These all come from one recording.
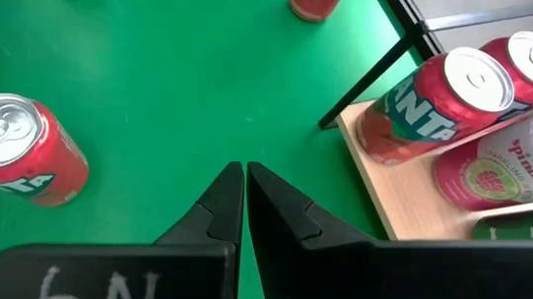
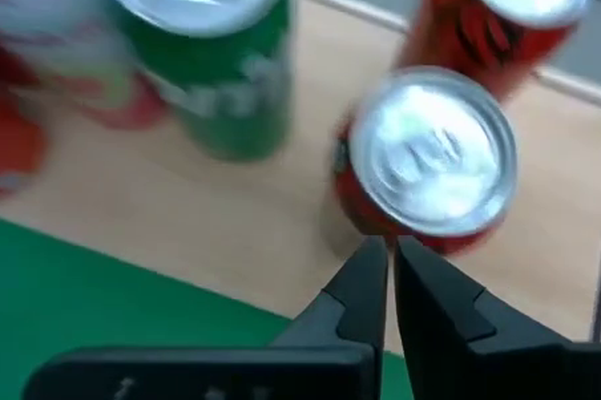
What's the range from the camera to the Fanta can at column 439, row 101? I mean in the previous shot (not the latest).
9.1 inches
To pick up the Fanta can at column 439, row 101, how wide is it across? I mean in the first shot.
2.6 inches
